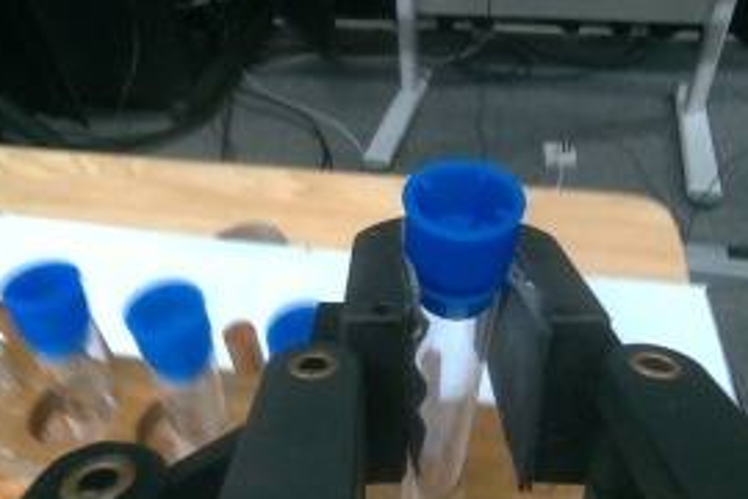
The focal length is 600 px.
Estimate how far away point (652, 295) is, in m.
0.291
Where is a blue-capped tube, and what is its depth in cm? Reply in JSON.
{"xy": [167, 322], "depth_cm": 12.5}
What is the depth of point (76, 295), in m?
0.135
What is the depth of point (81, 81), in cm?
149.6
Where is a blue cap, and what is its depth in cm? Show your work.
Pixel: (461, 195)
Edge pixels: (464, 162), (464, 317)
Apparent span = 317 − 162 = 155 px
True span ≈ 2.0 cm
Distance from the camera = focal length × true span / apparent span = 600 × 2.0 / 155 = 7.7 cm
